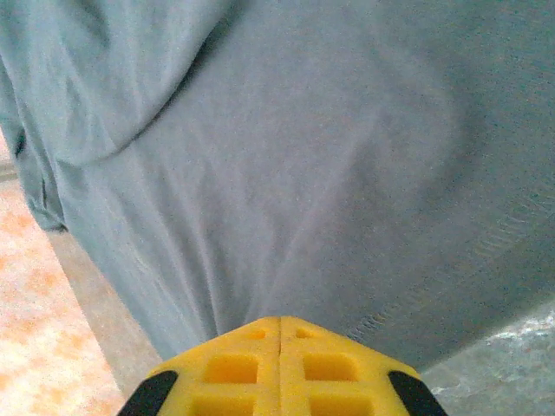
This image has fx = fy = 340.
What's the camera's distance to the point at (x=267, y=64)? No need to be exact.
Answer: About 6 inches from the camera.
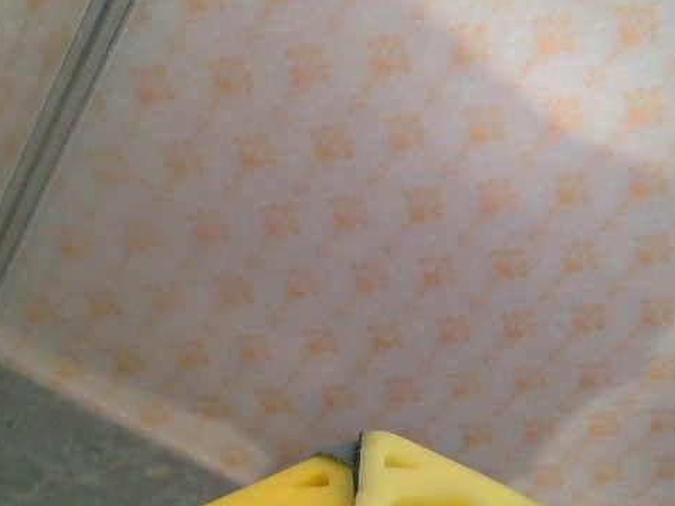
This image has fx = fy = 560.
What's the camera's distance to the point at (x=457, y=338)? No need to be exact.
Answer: About 31 inches from the camera.
